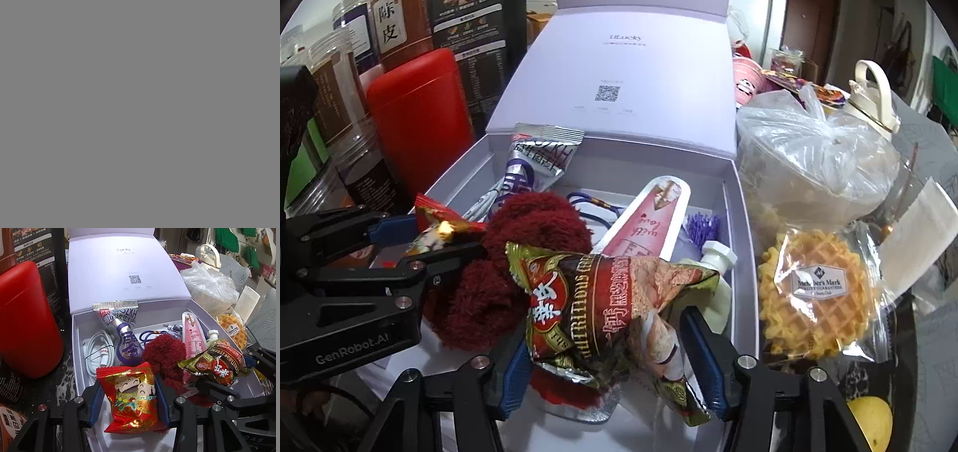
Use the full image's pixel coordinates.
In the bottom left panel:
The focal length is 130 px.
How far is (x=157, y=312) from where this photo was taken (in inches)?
8.60

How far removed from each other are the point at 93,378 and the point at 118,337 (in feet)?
0.211

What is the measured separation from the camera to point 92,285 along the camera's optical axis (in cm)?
17.5

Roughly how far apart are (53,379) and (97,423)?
91mm

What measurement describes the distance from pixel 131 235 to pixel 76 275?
189 mm

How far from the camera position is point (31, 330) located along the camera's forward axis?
10.2cm

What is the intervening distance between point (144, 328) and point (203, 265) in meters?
0.340

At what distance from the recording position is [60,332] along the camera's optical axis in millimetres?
209

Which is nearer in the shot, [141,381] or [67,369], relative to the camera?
[141,381]

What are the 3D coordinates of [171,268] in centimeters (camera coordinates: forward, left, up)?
(23.2, -7.3, 15.4)

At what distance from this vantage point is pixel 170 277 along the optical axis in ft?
0.734

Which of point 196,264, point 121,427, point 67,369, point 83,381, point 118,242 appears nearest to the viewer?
point 121,427

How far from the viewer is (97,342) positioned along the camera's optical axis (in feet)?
0.620

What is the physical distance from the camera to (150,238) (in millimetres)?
249

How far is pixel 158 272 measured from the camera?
8.57 inches

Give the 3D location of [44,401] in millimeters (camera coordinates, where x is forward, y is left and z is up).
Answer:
(122, 128, -85)

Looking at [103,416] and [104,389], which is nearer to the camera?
[104,389]
